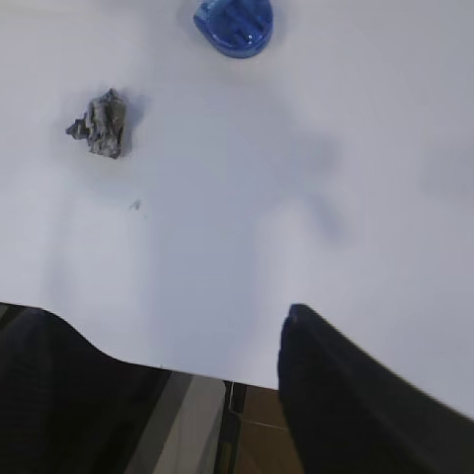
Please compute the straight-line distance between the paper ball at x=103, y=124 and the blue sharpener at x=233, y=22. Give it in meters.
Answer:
Roughly 0.090 m in a straight line.
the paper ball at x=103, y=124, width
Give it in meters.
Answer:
0.036 m, roughly.
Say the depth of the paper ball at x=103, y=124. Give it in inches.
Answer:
It's roughly 10.8 in from the lens.
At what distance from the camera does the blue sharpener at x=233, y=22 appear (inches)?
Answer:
It's about 10.3 in away.
